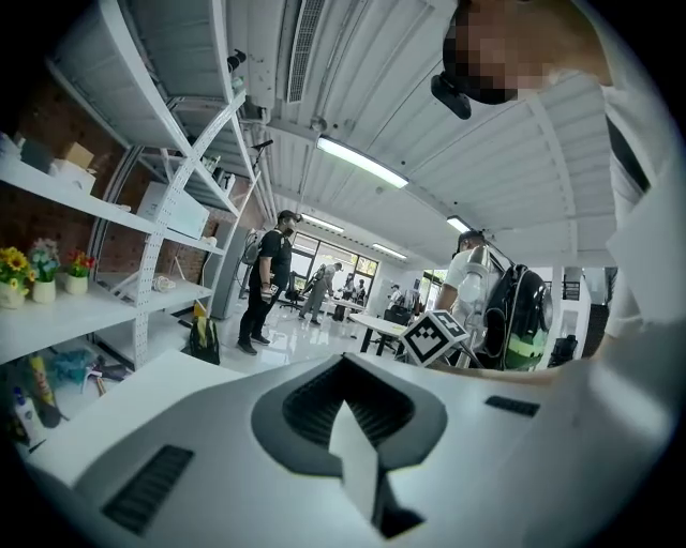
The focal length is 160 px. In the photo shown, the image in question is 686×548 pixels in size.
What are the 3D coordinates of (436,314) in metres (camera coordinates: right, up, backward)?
(0.144, -0.061, -0.225)

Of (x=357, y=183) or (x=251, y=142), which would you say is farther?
(x=357, y=183)

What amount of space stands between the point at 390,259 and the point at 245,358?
440.3 cm

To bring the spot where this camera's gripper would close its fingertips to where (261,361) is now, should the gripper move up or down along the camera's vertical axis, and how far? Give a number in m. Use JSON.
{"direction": "down", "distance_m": 0.911}

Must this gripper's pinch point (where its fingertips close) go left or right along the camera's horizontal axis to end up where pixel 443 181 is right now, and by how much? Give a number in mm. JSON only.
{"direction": "right", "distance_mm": 1480}

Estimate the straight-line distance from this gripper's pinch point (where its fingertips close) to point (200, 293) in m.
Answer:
1.671

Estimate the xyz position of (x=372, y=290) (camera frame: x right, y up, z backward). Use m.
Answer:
(0.863, -0.466, -4.714)

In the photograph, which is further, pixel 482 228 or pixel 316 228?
pixel 316 228

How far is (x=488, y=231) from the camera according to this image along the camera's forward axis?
2.635m

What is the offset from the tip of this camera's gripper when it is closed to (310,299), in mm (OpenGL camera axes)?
(-830, -555, -3856)

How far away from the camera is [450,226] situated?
3009mm

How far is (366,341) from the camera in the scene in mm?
1841

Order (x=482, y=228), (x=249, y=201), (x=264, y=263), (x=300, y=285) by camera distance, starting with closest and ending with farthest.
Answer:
(x=264, y=263) → (x=482, y=228) → (x=249, y=201) → (x=300, y=285)

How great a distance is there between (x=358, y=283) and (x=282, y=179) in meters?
3.339

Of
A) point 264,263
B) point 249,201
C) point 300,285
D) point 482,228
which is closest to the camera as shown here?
point 264,263

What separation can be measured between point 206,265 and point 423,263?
206.12 inches

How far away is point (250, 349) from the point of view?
1.626 metres

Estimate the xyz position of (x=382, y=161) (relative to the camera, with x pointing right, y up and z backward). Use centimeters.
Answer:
(56.6, 166.5, -204.1)

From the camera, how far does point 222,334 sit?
5.711 feet

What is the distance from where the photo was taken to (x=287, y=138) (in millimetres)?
1956

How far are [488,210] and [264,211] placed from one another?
5.166 metres

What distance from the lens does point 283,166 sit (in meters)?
2.665

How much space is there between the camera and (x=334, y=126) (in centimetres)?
163.4

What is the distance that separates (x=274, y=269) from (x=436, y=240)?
3.931 meters

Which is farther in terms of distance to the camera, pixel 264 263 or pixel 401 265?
pixel 401 265

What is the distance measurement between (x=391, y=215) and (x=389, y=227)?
606mm

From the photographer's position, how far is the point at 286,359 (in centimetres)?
182.9
